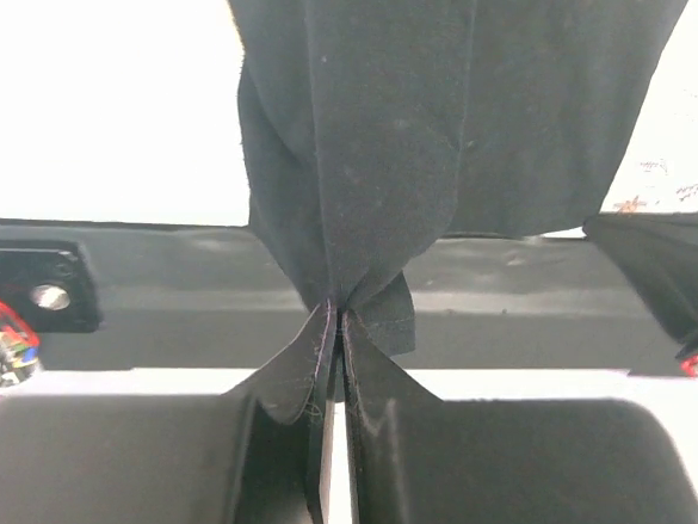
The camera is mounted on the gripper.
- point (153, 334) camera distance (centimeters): 32.2
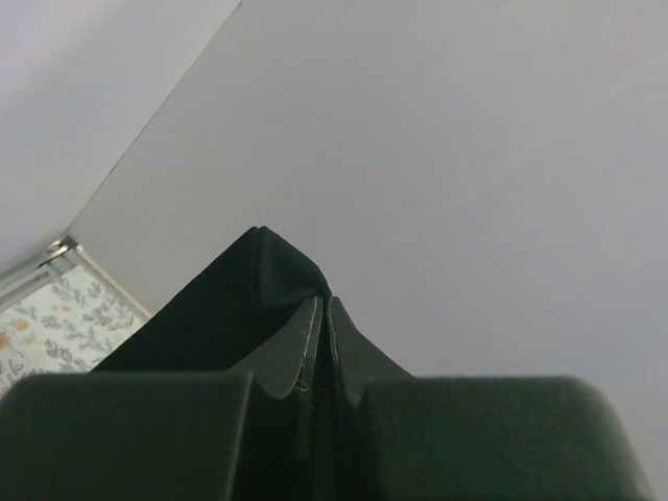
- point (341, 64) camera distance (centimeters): 52.7
